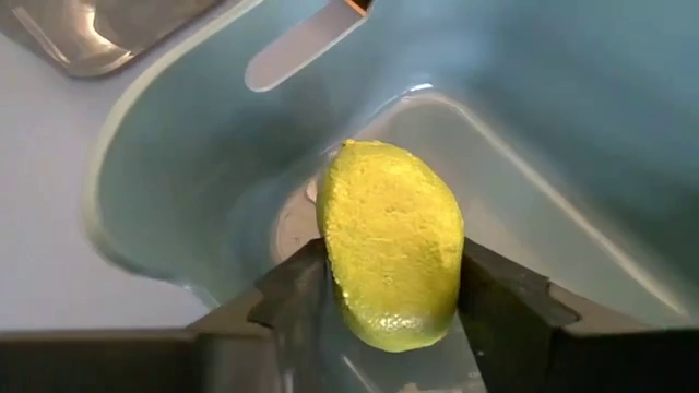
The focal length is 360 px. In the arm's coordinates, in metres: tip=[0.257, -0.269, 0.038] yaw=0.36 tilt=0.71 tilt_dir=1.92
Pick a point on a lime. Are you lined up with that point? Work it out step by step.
Lime: pixel (391, 242)
Where the gripper would land if it went straight down: (383, 256)
Error right in the image ≈ 0.000 m
Error up in the image ≈ 0.000 m
Image right, in the arm's axes = (cos(yaw), sin(yaw)) = (cos(0.36), sin(0.36)) = (0.936, 0.352)
Image up, in the arm's axes = (-sin(yaw), cos(yaw)) = (-0.352, 0.936)
Move = error right × image right + error up × image up = 0.000 × (0.936, 0.352) + 0.000 × (-0.352, 0.936) = (0.000, 0.000) m
New position = tip + move = (0.257, -0.269) + (0.000, 0.000) = (0.257, -0.269) m
Length of the move = √(0.000² + 0.000²) = 0.000 m
Lined up (within 0.02 m)? 0.000 < 0.02, so yes
